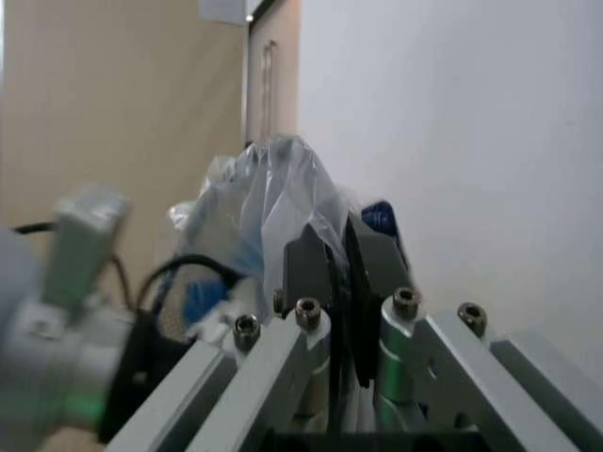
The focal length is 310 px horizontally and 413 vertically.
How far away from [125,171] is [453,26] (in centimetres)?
189.6

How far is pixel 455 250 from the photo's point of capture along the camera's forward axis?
0.51 m

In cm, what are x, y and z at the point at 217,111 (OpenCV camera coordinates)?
(-53.9, -58.2, 204.8)

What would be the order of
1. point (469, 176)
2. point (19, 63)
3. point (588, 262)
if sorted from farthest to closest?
point (19, 63), point (469, 176), point (588, 262)

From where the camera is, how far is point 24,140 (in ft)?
5.51

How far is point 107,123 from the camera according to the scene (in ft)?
5.98

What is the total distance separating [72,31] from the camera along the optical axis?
1.73m

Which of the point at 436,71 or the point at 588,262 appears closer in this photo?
the point at 588,262

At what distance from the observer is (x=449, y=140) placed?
1.724ft

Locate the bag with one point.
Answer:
(273, 201)

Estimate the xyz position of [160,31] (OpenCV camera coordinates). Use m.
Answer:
(-0.853, -0.915, 1.893)

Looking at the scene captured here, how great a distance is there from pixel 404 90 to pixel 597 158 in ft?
1.04

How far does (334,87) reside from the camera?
790 mm

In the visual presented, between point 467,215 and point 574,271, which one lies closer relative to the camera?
point 574,271

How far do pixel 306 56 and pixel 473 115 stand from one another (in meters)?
0.54

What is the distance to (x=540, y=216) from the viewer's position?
414mm

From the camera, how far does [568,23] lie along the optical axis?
0.39 m

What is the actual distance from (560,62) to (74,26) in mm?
2211
